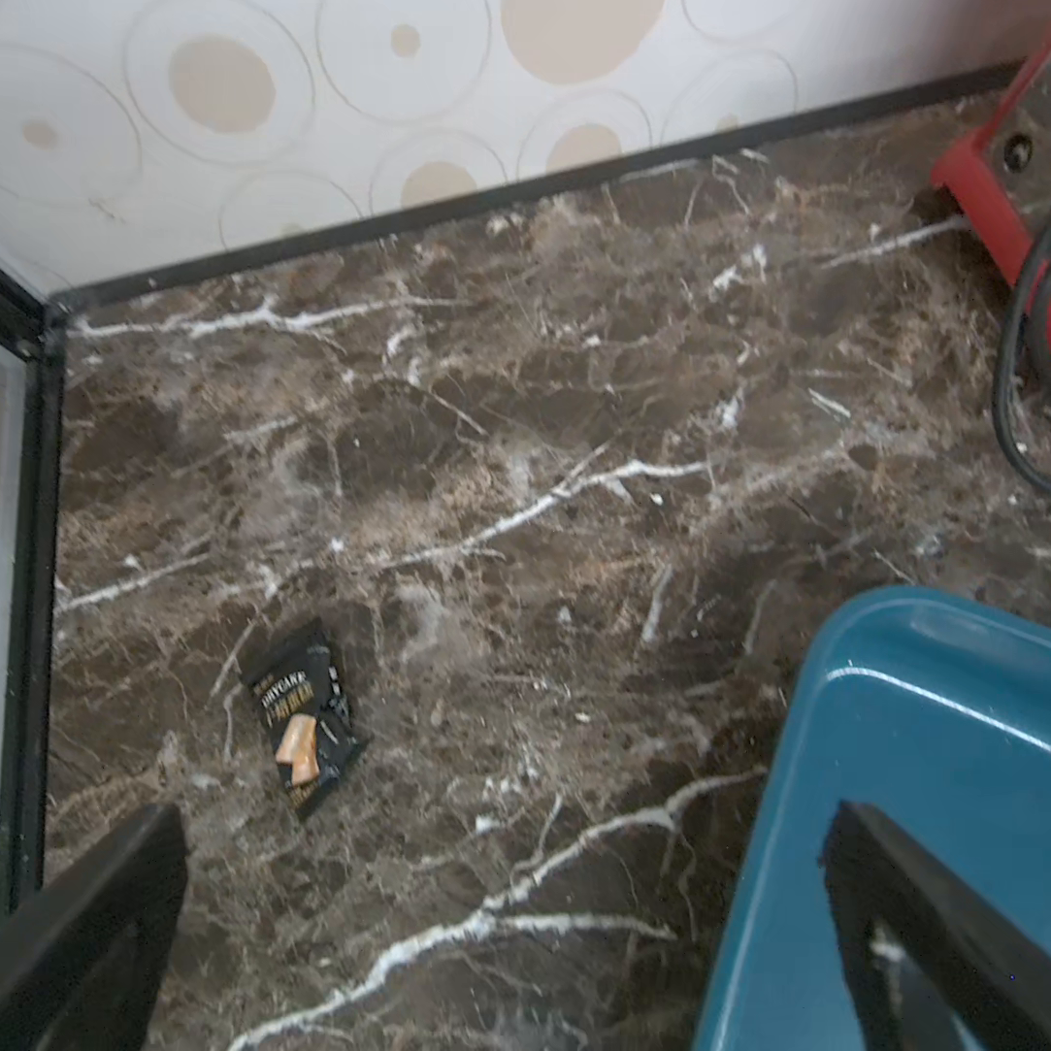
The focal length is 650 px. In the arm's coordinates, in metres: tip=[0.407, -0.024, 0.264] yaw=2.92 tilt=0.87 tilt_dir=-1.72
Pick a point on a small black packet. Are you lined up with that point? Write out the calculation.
Small black packet: at (303, 716)
Spot straight below the gripper: (550, 780)
Gap right in the picture ~ -0.123 m
Gap up in the picture ~ 0.029 m
Picture right, in the arm's axes = (cos(yaw), sin(yaw)) = (cos(2.92), sin(2.92)) = (-0.976, 0.220)
Picture up, in the arm's axes = (-sin(yaw), cos(yaw)) = (-0.220, -0.976)
Move = gap right * picture right + gap up * picture up = -0.123 * (-0.976, 0.220) + 0.029 * (-0.220, -0.976) = (0.114, -0.055) m
Goal = tip + move = (0.407, -0.024) + (0.114, -0.055) = (0.521, -0.079) m
Distance to move = sqrt(0.114**2 + (-0.055)**2) = 0.127 m
Lined up (within 0.02 m)? 0.127 >= 0.02, so no
